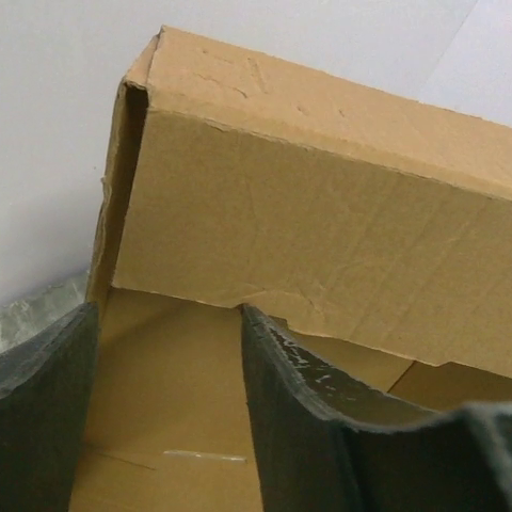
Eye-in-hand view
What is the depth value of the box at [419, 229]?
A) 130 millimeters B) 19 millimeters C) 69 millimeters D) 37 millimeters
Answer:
A
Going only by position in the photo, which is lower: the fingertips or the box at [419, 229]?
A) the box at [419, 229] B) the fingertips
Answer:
B
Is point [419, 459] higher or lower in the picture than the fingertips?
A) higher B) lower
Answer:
B
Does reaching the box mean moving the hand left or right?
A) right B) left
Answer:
A
